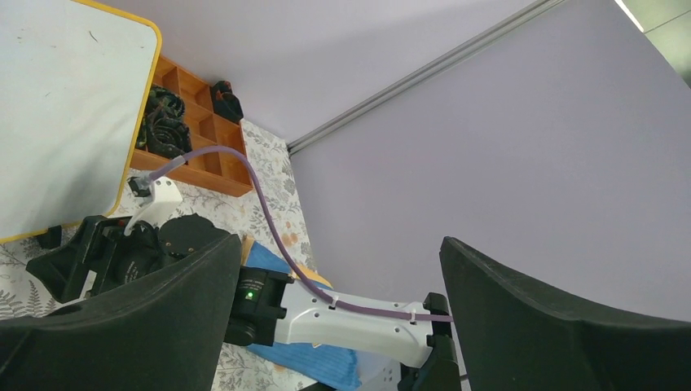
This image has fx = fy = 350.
(1) How far do I shift left or right to line up with the whiteboard at [80, 50]?
Solution: Maybe 26.8 cm to the left.
(2) Robot self-check: advance 50 cm in gripper direction; still short of the whiteboard at [80, 50]? Reply YES or NO.
Solution: NO
